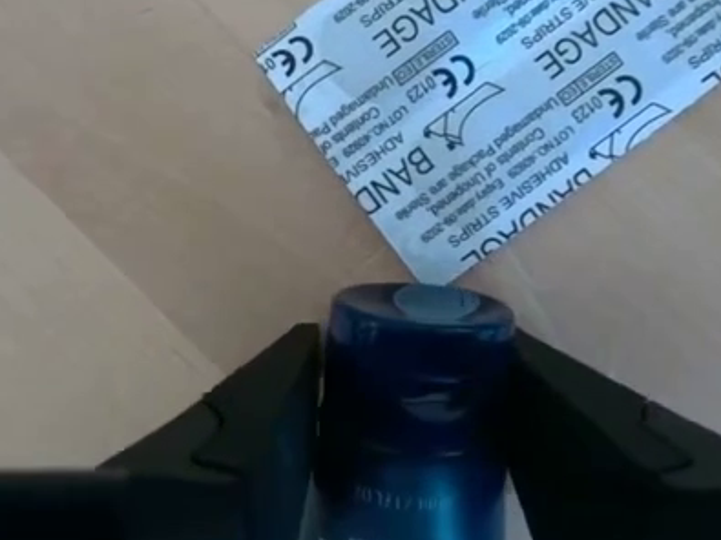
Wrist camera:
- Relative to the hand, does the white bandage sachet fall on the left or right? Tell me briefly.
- Right, judging by the image.
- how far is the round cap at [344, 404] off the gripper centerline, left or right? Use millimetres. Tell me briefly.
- Approximately 12 millimetres left.
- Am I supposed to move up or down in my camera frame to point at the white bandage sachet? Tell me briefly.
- Needs to go up.
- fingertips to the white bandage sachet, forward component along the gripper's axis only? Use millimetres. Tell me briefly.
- The white bandage sachet is 17 millimetres ahead.
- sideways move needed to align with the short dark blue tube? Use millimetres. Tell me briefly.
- It's 2 millimetres left.
